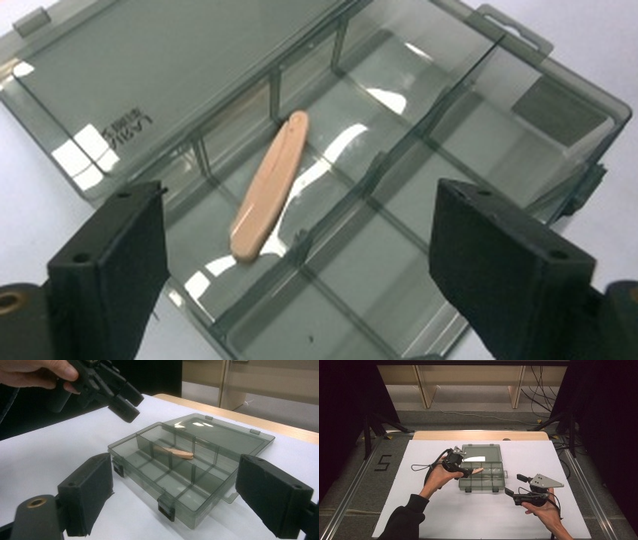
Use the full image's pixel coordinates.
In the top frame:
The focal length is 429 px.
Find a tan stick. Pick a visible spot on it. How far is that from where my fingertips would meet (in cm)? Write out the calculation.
Where the fingertips would meet: at (301, 206), depth ≈ 11.4 cm
Tan stick: at (271, 187), depth ≈ 20.4 cm
Forward = object depth - fingertip depth = 20.4 - 11.4 = 9.0 cm
Right of the fingertips ≈ -0.7 cm
Down from the fingertips ≈ -0.3 cm
Total distance = sqrt(forward^2 + right^2 + down^2) = sqrt(9.0^2 + (-0.7)^2 + (-0.3)^2) = 9.0 cm
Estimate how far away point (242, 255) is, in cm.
19.1
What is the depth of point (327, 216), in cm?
19.5
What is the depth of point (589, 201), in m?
0.21
